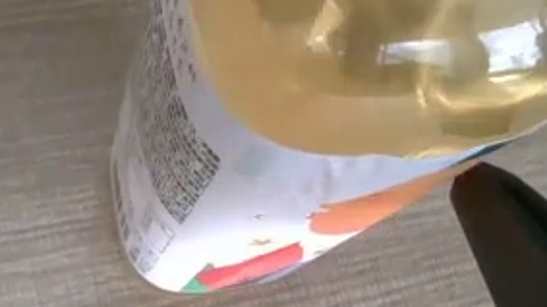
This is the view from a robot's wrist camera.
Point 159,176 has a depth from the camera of 13.2 centimeters.
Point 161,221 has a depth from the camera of 14.4 centimeters.
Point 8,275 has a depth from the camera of 18.2 centimeters.
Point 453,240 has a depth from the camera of 24.4 centimeters.
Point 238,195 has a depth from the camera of 11.3 centimeters.
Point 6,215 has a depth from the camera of 18.9 centimeters.
